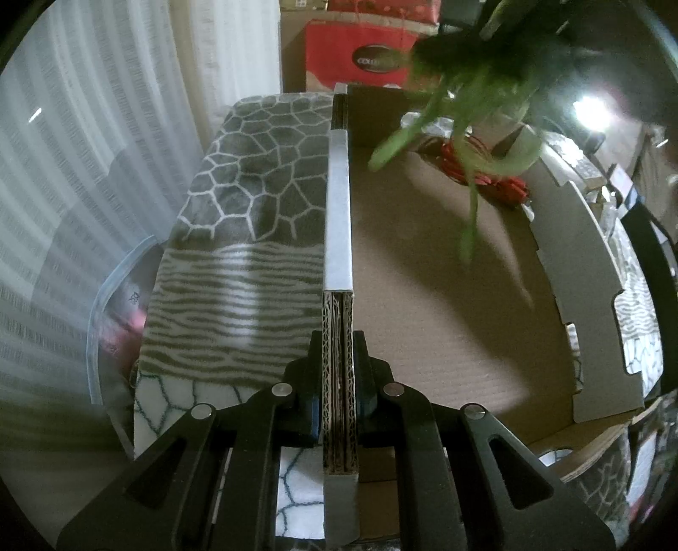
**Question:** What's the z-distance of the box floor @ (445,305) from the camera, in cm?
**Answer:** Roughly 14.9 centimetres from the viewpoint.

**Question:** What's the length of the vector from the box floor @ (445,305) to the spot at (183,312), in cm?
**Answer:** Around 16.0 centimetres.

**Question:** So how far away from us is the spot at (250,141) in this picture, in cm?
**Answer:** About 21.5 centimetres from the camera.

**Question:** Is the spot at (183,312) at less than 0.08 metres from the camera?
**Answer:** No

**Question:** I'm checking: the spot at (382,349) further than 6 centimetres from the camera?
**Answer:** Yes

